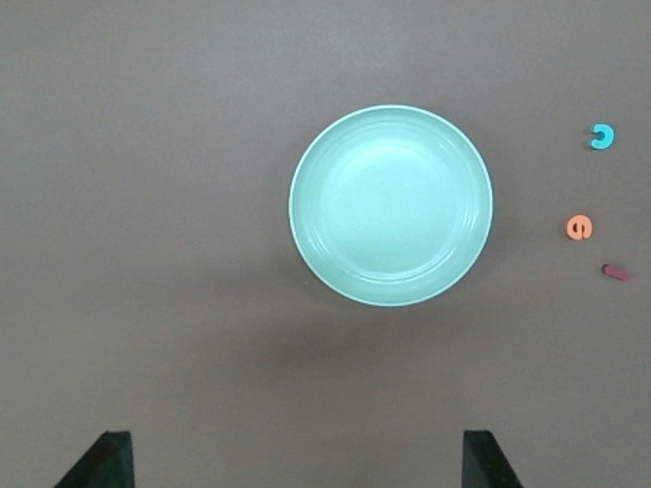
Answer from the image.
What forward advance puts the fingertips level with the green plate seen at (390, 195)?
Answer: Close to 40.5 centimeters.
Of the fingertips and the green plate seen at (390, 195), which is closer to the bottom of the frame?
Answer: The fingertips are closer to the bottom edge than the green plate seen at (390, 195).
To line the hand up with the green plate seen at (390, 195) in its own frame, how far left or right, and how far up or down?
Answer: Move 6.5 centimeters right and 6.3 centimeters up.
